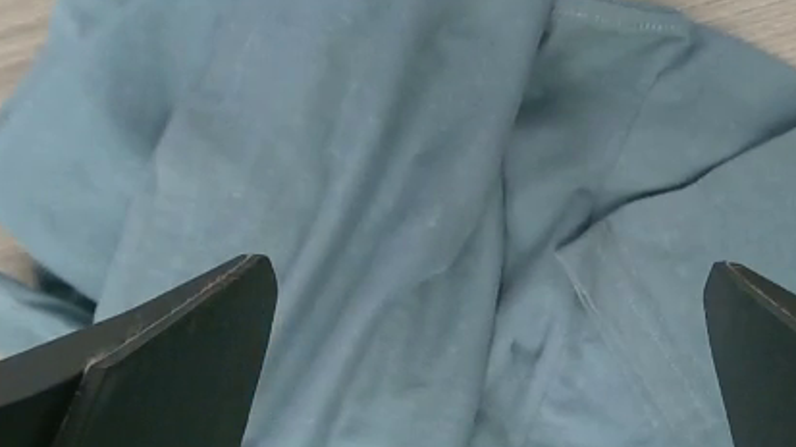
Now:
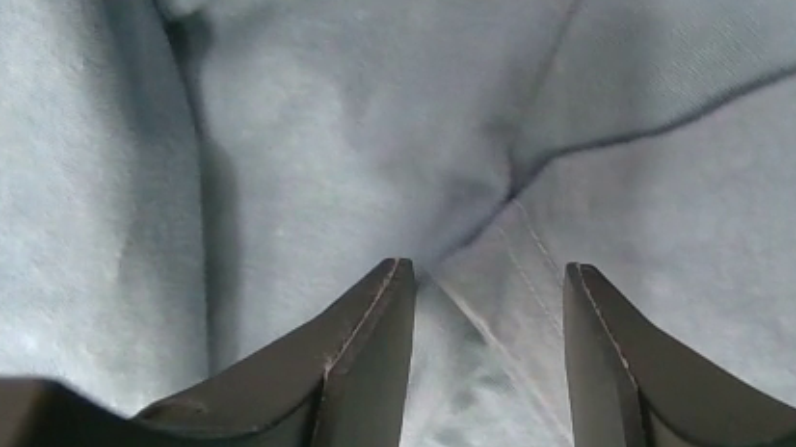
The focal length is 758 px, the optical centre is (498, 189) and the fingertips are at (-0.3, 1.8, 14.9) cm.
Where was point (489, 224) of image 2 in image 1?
[583, 233]
